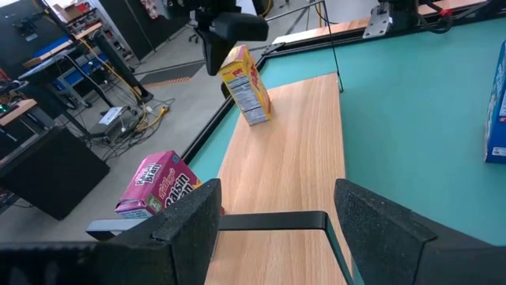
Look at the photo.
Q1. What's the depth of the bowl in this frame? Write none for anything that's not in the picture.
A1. none

